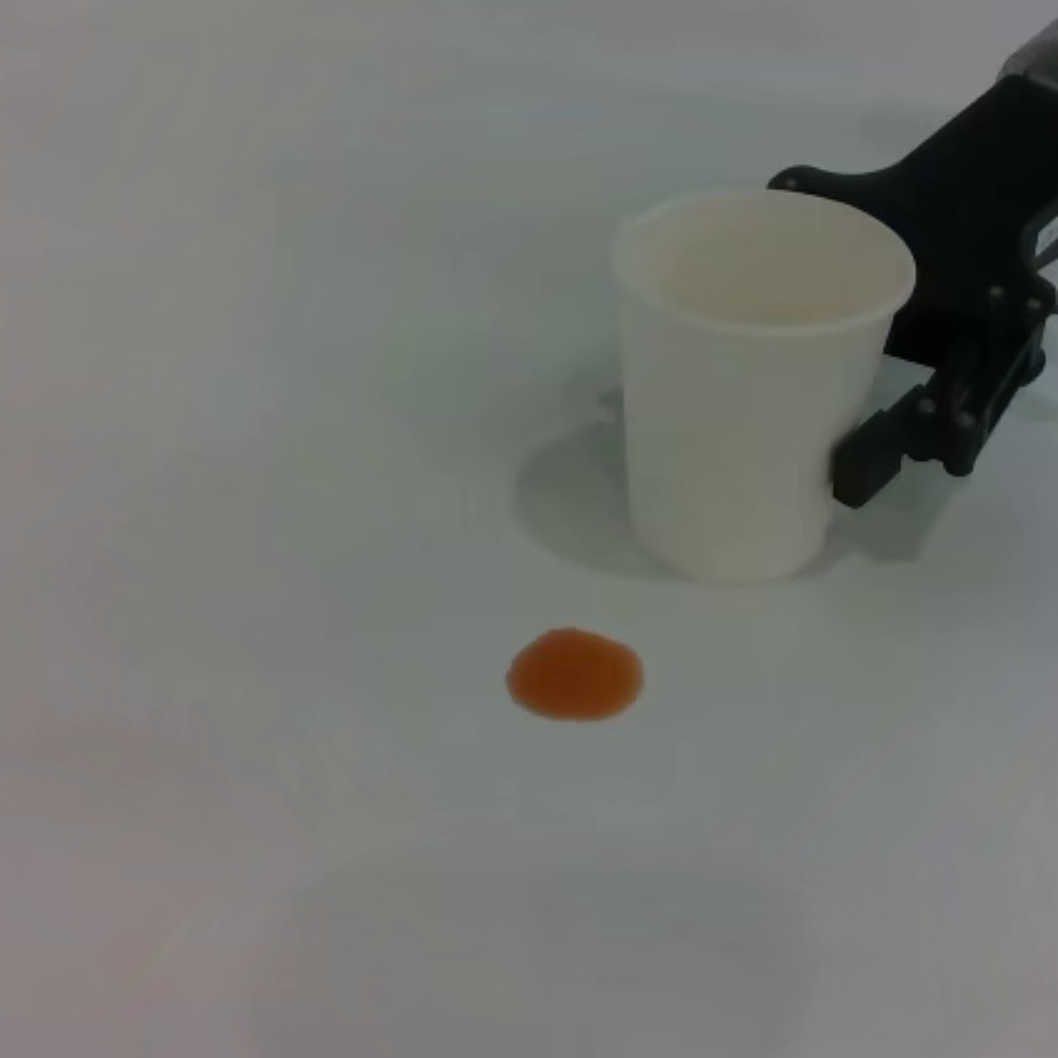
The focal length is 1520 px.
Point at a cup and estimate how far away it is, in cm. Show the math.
Position in the image: (759, 380)
Edges: (763, 190), (763, 580)
Size in pixels = 580 - 190 = 390 px
Physical size ≈ 9.9 cm
Distance = focal length · physical size / size in pixels = 1520 · 9.9 / 390 = 38.6 cm
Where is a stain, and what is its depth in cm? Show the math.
Position in the image: (575, 674)
Edges: (507, 673), (642, 673)
Size in pixels = 642 - 507 = 135 px
Physical size ≈ 3.2 cm
Distance = focal length · physical size / size in pixels = 1520 · 3.2 / 135 = 36.0 cm
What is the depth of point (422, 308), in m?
0.488
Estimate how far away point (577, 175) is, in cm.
57.5
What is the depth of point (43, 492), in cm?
39.8
